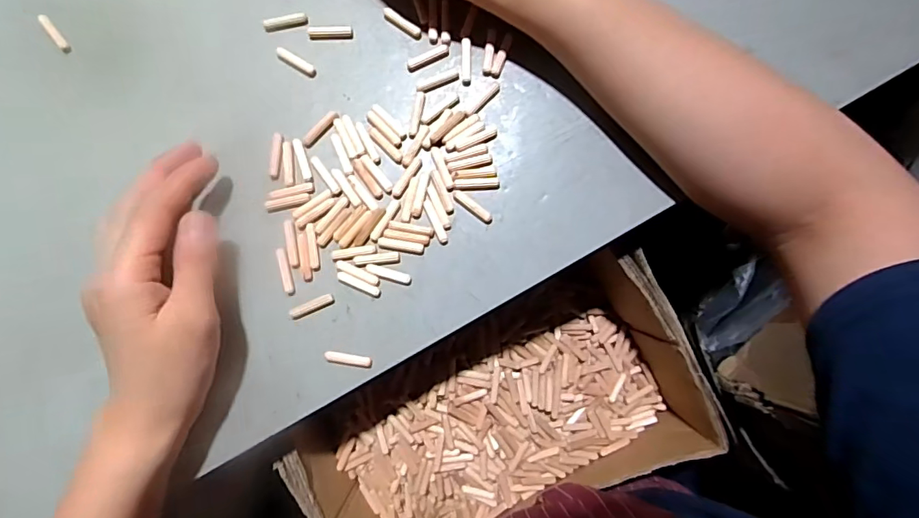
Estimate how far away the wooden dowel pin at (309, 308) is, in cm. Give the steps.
Edge pixels: (290, 316), (333, 297)
Real size ≈ 3.1 cm
Size in pixels = √((333 − 290)² + (316 − 297)²) = 47 px
Focal length ≈ 500 px
Distance from the camera = focal length × real size ÷ size in pixels = 500 × 3.1 ÷ 47 = 33.0 cm
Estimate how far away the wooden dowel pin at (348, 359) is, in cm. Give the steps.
Edge pixels: (323, 356), (372, 363)
Real size ≈ 3.2 cm
Size in pixels = √((372 − 323)² + (363 − 356)²) = 49 px
Distance from the camera = focal length × real size ÷ size in pixels = 500 × 3.2 ÷ 49 = 32.7 cm
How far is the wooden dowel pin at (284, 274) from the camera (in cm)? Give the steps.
Edge pixels: (280, 248), (290, 295)
Real size ≈ 3.2 cm
Size in pixels = √((290 − 280)² + (295 − 248)²) = 48 px
Distance from the camera = focal length × real size ÷ size in pixels = 500 × 3.2 ÷ 48 = 33.3 cm
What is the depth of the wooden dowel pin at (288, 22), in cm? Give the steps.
Edge pixels: (263, 26), (307, 17)
Real size ≈ 3.1 cm
Size in pixels = √((307 − 263)² + (26 − 17)²) = 45 px
Distance from the camera = focal length × real size ÷ size in pixels = 500 × 3.1 ÷ 45 = 34.4 cm
